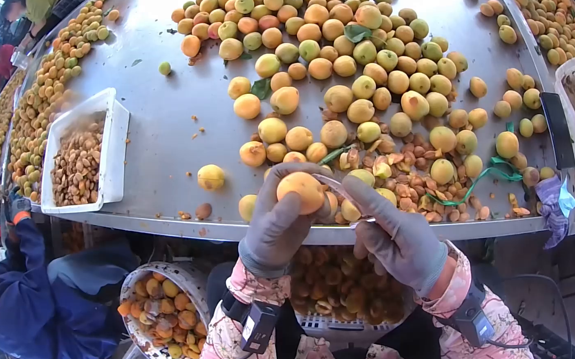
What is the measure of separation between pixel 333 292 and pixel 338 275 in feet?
0.15

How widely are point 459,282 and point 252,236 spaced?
23.8cm

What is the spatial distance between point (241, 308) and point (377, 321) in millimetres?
428

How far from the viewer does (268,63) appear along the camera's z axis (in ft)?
1.41

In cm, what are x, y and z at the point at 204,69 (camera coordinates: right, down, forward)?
(-19.0, -24.7, 50.8)

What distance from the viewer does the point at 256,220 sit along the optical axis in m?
0.28

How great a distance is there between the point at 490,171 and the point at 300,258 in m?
0.51

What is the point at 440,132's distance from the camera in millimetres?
349

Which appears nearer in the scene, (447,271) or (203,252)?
(447,271)

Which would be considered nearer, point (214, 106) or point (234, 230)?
point (234, 230)

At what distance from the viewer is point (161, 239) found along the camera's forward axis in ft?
2.96

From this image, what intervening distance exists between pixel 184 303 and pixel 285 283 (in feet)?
1.33

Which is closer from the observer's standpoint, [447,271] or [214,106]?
[447,271]

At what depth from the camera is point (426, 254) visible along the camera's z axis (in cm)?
21.1

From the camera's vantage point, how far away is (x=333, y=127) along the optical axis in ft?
1.26

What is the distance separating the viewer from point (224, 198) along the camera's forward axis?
0.45m

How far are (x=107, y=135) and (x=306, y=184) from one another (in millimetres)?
442

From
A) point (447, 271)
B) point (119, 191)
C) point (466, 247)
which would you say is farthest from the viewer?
point (466, 247)

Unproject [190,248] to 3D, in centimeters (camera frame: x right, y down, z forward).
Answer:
(-36.0, 25.2, 85.5)

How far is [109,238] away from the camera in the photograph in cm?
80.8

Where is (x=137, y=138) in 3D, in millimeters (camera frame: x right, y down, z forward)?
(-354, -99, 512)

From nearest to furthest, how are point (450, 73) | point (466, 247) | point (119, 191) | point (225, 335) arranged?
point (225, 335), point (450, 73), point (119, 191), point (466, 247)

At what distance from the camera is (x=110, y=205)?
19.02 inches
